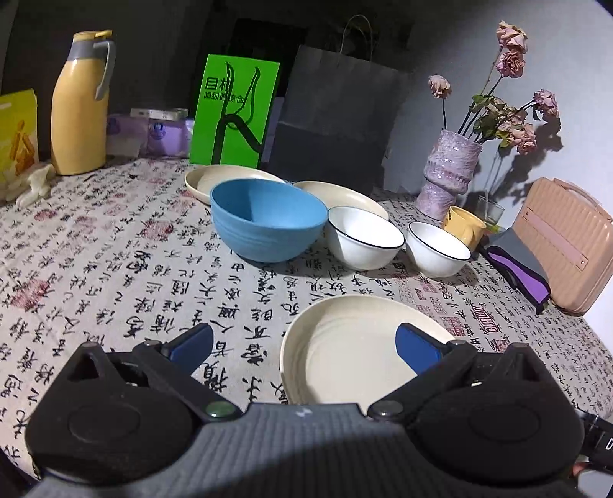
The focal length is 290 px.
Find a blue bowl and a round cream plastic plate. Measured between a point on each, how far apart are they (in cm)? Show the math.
Blue bowl: pixel (260, 234), depth ~ 29.6 cm
Round cream plastic plate: pixel (339, 355), depth ~ 26.0 cm
Difference in the image plane ~ 14.1 cm
Depth difference = 29.6 - 26.0 = 3.6 cm
Distance = sqrt(difference in the image plane**2 + depth difference**2) = sqrt(14.1**2 + 3.6**2) = 14.6 cm
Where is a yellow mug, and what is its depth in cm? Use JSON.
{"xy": [460, 223], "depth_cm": 53.6}
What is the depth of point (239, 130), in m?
0.612
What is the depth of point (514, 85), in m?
0.756
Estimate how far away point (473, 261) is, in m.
0.556
